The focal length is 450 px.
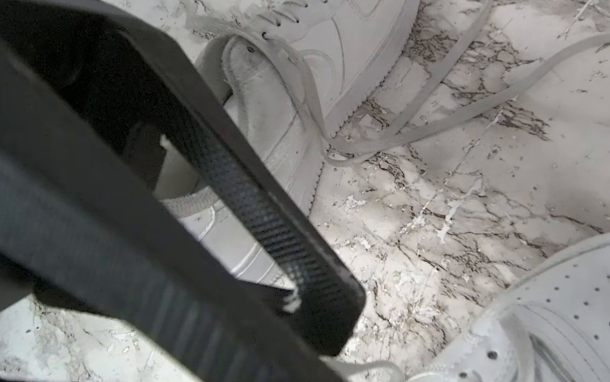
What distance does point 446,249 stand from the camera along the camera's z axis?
26.1 centimetres

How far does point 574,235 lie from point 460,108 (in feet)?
0.347

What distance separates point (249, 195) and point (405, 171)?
221mm

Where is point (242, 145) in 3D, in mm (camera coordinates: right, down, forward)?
(-12, -9, 92)

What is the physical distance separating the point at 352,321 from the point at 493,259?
18.7 cm

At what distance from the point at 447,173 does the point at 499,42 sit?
10.0 centimetres

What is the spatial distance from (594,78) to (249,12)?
0.983 ft

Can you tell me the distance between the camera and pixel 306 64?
0.258 metres

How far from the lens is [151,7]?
50.5 cm

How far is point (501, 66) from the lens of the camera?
29.3 cm

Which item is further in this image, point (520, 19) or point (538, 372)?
point (520, 19)

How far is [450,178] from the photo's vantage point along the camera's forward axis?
27.8 centimetres

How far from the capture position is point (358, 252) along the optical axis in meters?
0.286

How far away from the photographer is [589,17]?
28.0 centimetres

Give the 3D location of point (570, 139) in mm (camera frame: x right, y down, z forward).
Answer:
(159, -28, 254)

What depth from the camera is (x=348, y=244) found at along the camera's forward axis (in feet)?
0.954

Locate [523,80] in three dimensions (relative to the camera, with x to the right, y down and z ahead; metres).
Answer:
(0.140, -0.066, 0.274)

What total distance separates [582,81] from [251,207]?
264mm

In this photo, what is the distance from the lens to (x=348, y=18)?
285 mm
